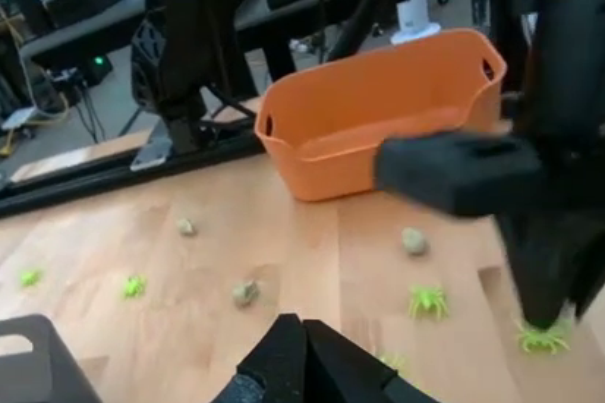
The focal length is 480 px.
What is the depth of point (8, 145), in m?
3.78
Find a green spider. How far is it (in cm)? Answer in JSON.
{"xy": [427, 296], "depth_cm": 31.9}
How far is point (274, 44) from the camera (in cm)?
93.3
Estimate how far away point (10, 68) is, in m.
3.69
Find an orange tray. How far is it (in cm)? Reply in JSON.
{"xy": [413, 88], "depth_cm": 47.9}
